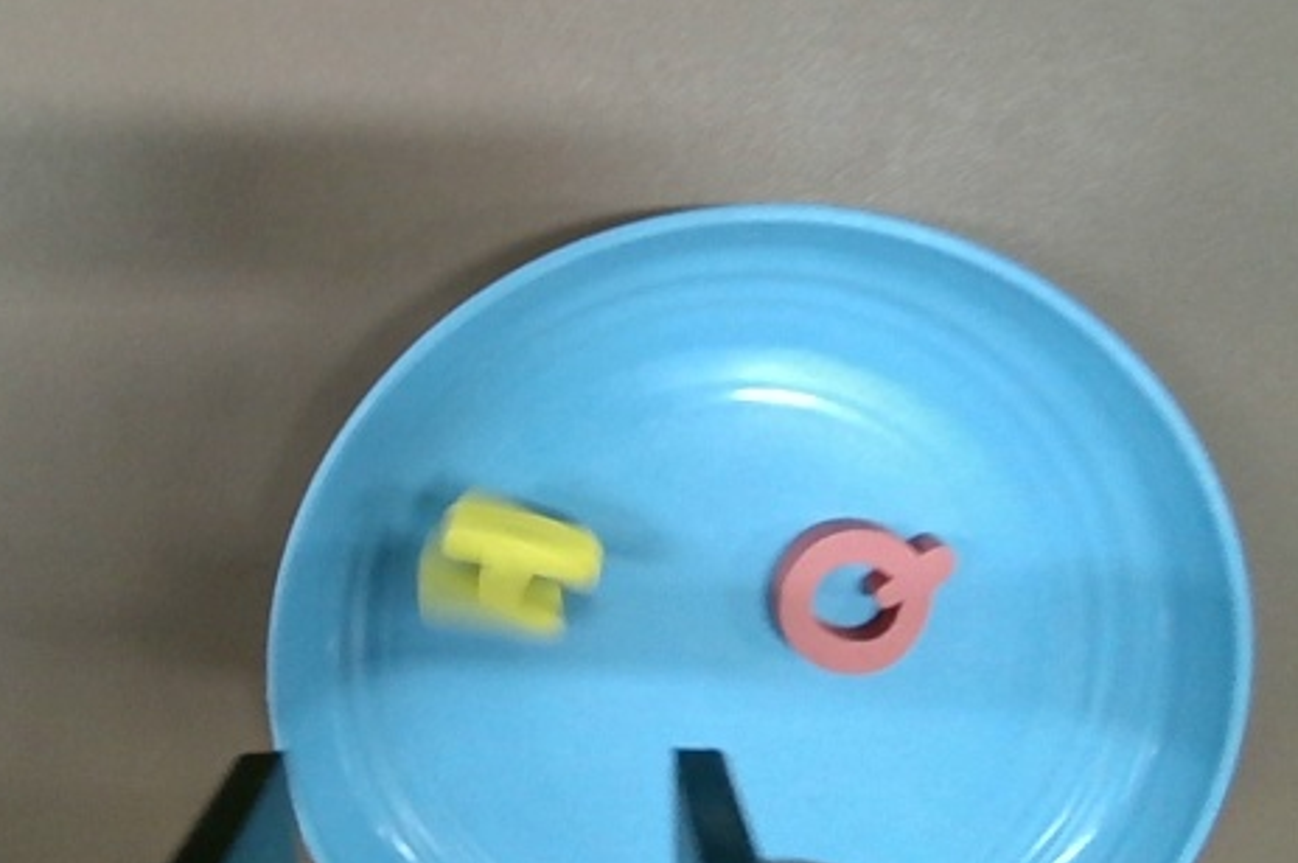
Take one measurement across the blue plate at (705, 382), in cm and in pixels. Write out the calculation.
True span: about 19.1 cm
Edge pixels: (275, 721), (1226, 513)
Span in the image = sqrt((1226 - 275)^2 + (721 - 513)^2) = 973 px
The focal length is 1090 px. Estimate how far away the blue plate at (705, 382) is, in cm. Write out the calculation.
Distance = focal length * true span / span in the image = 1090 * 19.1 / 973 = 21.4 cm
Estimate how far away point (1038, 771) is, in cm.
23.7
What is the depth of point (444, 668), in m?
0.238
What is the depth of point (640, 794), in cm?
24.4
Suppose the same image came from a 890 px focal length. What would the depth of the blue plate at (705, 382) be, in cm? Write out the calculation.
Distance = focal length * true span / span in the image = 890 * 19.1 / 973 = 17.5 cm
